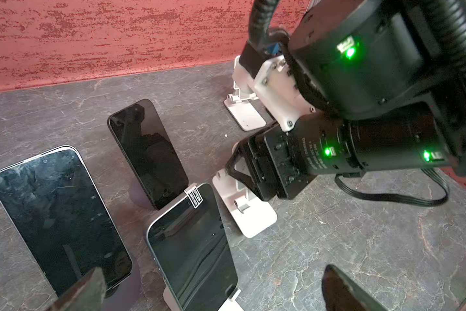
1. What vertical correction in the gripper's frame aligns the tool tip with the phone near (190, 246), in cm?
down: 7.2
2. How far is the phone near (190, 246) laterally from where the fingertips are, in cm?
left: 1.9
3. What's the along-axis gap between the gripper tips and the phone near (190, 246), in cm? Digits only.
8.2
